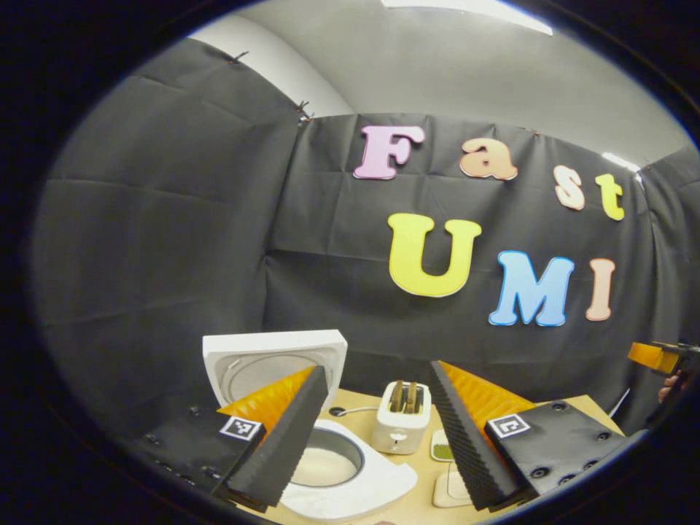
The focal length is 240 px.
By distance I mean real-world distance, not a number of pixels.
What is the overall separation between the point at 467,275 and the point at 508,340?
35.9 cm

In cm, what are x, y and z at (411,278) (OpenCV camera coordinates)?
(23.8, 7.2, 87.8)

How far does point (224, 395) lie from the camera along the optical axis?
29.0 cm

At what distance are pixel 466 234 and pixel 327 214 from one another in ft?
1.923

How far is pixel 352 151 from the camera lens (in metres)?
0.997

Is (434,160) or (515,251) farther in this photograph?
(434,160)

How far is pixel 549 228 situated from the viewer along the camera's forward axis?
0.704 metres

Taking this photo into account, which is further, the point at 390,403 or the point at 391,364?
the point at 391,364

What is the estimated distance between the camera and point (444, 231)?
86.2cm

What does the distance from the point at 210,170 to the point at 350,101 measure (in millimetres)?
2589

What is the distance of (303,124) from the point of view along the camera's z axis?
1.084 m

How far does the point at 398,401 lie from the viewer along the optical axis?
0.524 meters

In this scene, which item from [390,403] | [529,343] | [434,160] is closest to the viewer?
[390,403]

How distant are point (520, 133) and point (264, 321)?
5.418 feet

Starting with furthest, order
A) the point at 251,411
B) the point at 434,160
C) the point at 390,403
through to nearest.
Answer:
the point at 434,160 > the point at 390,403 > the point at 251,411

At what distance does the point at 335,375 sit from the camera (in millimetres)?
429

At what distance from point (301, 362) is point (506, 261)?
83.4 centimetres

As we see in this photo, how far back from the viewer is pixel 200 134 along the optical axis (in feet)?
1.927

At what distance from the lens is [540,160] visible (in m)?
0.720

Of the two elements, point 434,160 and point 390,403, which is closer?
point 390,403

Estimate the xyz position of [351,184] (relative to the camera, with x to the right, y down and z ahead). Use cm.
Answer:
(-0.1, -39.3, 97.8)

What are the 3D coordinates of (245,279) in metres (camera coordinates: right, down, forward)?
(-0.444, 0.080, 0.913)

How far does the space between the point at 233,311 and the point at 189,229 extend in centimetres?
41.2
